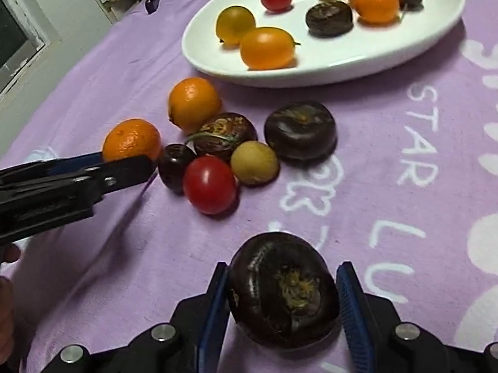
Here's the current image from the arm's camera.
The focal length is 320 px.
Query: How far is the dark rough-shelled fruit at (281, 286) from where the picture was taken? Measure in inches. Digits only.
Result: 4.2
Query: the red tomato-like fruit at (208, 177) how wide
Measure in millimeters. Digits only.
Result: 29
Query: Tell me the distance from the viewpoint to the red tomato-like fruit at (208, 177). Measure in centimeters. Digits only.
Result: 16.5
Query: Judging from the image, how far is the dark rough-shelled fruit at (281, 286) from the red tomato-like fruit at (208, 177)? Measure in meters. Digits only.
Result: 0.081
